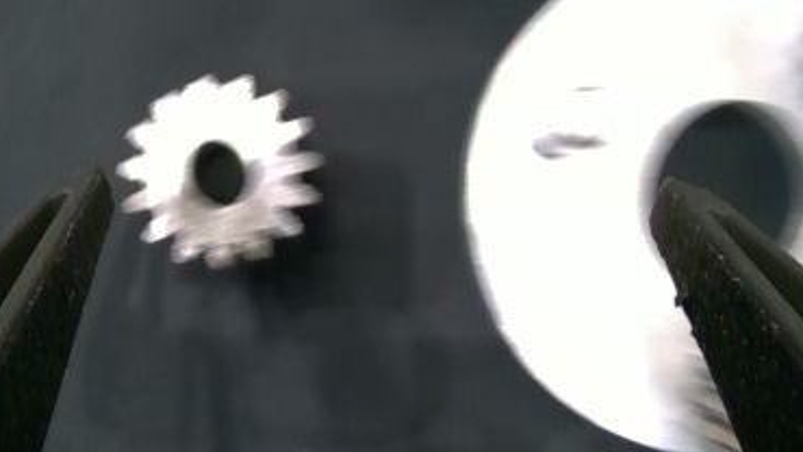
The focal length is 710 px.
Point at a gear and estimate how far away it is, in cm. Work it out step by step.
Position in the image: (196, 196)
Edges: (180, 92), (262, 257)
Size in the image = √((262 - 180)² + (257 - 92)²) = 184 px
True size ≈ 4.2 cm
Distance from the camera = focal length · true size / size in the image = 710 · 4.2 / 184 = 16.2 cm
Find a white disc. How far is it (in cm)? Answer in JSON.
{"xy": [663, 40], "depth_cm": 17.9}
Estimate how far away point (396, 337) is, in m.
0.19
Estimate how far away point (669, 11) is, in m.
0.18
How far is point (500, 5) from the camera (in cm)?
18.5
